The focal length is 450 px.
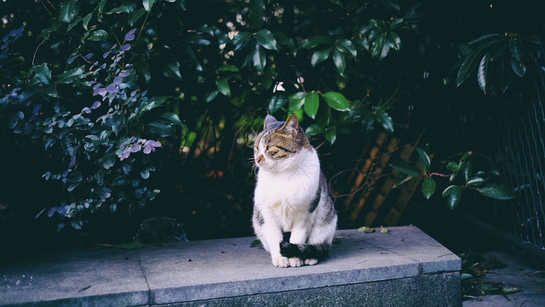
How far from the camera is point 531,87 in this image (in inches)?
118

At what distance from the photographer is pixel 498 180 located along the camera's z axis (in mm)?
3572

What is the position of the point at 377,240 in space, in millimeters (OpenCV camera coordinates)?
(730, 609, 3139)

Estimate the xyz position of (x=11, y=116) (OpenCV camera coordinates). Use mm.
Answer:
(-1367, -196, 2365)

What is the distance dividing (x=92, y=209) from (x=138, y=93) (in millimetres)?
722

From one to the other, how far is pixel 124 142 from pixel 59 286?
2.51ft

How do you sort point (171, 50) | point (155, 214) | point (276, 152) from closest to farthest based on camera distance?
point (276, 152), point (171, 50), point (155, 214)

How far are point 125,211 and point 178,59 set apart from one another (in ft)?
3.95

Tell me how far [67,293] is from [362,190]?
2.59 metres

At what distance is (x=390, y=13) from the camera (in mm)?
3236

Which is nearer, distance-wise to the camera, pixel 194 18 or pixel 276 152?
pixel 276 152

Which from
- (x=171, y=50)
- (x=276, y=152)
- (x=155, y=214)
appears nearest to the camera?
(x=276, y=152)

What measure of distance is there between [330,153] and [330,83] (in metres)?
0.64

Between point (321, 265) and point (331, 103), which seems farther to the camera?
point (331, 103)

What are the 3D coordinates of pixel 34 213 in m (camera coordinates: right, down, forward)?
(-1.49, 0.38, 2.82)

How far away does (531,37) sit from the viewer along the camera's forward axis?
9.18 feet

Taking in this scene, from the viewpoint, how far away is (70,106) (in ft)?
9.14

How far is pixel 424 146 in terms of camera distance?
3611mm

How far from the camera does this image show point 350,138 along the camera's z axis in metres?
3.88

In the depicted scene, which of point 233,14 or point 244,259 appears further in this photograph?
point 233,14

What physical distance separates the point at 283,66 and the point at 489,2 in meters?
1.50

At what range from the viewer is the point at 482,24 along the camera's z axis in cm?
325

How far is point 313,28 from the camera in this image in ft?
12.7
